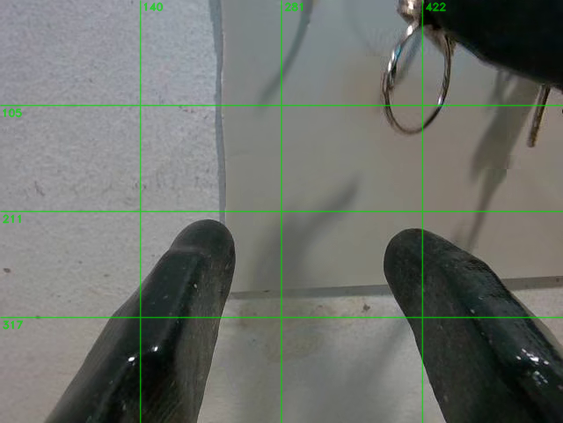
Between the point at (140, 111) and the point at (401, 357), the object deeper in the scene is the point at (401, 357).
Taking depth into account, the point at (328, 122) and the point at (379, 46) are 4.8 cm apart.
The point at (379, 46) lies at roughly 19.3 cm from the camera.
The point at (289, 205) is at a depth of 21.8 cm.
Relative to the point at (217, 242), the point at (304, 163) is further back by 12.1 cm.
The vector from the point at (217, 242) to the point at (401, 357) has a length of 23.2 cm.
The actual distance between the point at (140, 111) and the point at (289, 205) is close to 10.0 cm.
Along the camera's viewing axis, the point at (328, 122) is 20.3 cm out.
